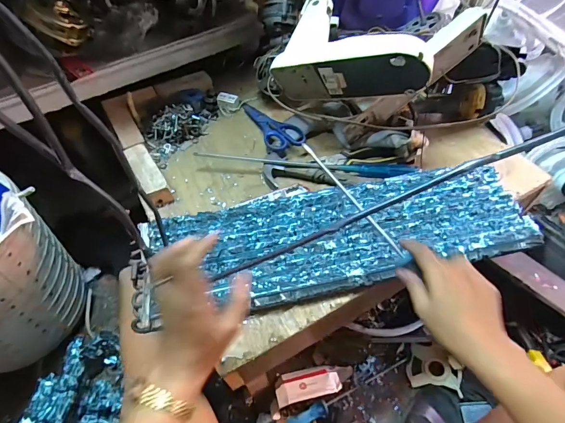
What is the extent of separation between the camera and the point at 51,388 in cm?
64.8

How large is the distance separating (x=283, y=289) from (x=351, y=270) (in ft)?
0.325

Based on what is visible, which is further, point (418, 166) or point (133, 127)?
point (133, 127)

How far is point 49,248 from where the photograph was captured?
2.196ft

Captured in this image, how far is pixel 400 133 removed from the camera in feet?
1.939

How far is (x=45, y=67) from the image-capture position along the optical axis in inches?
26.41

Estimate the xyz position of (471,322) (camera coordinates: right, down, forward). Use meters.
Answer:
(0.186, 0.109, 0.352)

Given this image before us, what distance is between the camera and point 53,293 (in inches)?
27.04

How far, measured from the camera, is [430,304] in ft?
1.239

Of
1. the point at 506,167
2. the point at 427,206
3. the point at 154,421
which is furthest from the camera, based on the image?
the point at 506,167

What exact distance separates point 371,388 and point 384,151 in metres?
0.475

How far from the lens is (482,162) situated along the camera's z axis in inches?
12.54

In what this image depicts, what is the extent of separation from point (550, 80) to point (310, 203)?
21.38 inches

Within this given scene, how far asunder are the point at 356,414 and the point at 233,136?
595 millimetres

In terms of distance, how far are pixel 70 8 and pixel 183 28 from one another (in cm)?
19.9

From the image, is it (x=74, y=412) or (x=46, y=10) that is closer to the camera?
(x=46, y=10)

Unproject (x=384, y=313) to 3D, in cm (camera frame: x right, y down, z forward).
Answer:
(21.1, 21.1, 73.9)

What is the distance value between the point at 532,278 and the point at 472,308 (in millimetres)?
376

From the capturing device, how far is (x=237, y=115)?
73.2cm

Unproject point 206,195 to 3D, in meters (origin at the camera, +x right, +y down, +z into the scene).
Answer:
(-0.131, -0.027, 0.614)

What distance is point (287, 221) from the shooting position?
551 mm

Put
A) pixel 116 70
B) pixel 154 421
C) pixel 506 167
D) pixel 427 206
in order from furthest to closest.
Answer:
pixel 116 70 → pixel 506 167 → pixel 427 206 → pixel 154 421
